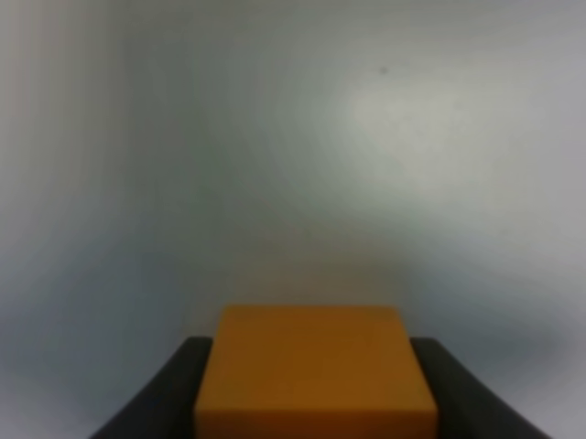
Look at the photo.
The surface at (x=509, y=284) sits 14 cm from the camera.
The camera is separated from the surface at (x=467, y=84) by 13 cm.
The surface at (x=211, y=152) lies at a distance from the surface at (x=509, y=284) of about 8 cm.
